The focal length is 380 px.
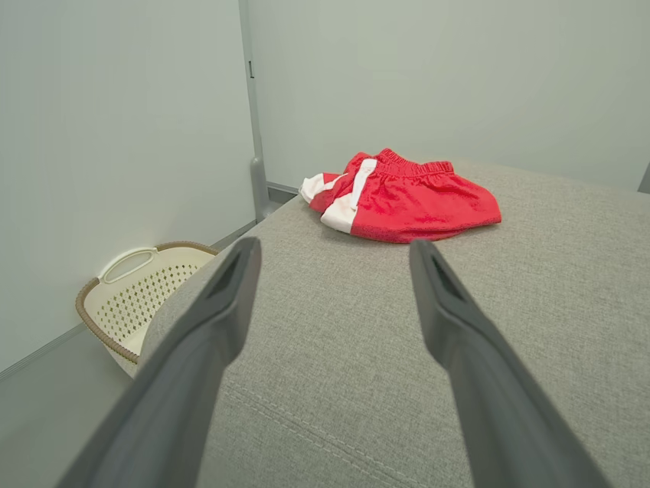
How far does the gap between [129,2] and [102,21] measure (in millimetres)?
58

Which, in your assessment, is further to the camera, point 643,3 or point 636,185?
point 636,185

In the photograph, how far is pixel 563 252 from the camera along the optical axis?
34.8 centimetres

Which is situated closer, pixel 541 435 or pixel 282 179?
pixel 541 435

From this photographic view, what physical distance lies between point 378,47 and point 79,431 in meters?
0.945

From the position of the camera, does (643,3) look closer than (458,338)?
No

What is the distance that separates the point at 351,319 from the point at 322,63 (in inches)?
32.26

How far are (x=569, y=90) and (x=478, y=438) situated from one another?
854 mm

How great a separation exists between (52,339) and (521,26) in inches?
41.46

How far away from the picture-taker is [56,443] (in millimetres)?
563

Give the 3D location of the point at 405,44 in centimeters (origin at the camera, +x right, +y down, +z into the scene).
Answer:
(18.0, -44.6, 81.4)

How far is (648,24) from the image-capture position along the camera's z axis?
0.606 meters

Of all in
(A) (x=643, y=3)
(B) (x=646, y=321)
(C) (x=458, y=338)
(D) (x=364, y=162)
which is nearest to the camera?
(C) (x=458, y=338)

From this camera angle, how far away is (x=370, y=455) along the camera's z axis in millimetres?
232

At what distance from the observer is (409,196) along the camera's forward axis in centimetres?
40.8

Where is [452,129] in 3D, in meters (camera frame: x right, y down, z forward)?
(0.296, -0.268, 0.857)

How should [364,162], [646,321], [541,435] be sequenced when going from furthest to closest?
[364,162] → [646,321] → [541,435]

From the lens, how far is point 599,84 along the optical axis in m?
0.683

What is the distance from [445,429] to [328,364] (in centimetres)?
8.8

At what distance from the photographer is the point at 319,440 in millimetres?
242

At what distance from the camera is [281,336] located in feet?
0.972

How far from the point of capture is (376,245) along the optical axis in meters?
0.374

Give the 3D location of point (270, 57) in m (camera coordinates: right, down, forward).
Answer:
(-0.148, -0.511, 0.995)
